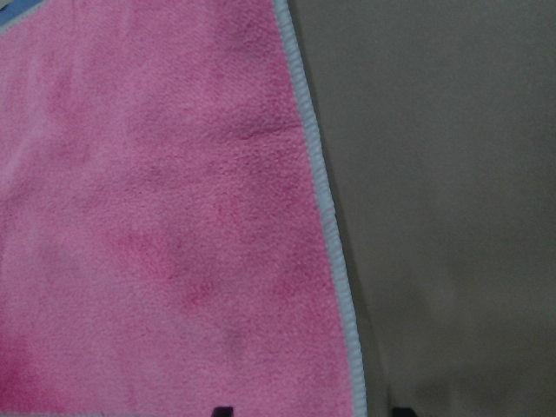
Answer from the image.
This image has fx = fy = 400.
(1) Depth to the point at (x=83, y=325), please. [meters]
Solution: 0.224m.
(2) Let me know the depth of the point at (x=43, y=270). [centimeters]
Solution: 23.8cm.
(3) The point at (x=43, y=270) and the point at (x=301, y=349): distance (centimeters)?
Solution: 16.7cm.
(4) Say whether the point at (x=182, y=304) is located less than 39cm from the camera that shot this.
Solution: Yes.
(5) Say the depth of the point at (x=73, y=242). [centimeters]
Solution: 22.3cm.
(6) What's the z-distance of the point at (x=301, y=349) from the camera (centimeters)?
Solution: 16.7cm.
